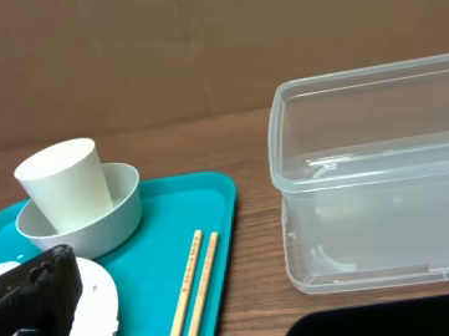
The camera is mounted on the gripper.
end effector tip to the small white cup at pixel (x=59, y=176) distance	13.2 in.
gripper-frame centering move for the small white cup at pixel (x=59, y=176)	7.7 in to the left and 5.1 in down.
